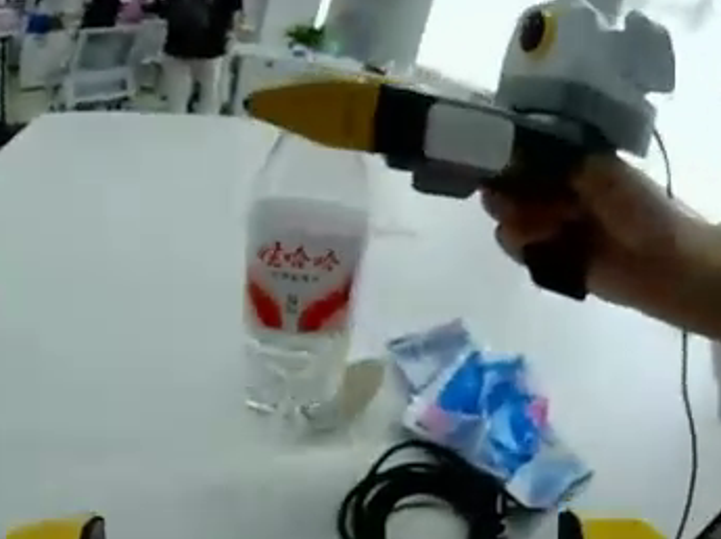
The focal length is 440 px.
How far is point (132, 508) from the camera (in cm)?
25.4
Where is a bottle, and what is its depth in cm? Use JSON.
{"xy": [308, 203], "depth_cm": 17.2}
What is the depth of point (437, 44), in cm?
355.0
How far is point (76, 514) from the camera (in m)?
0.238
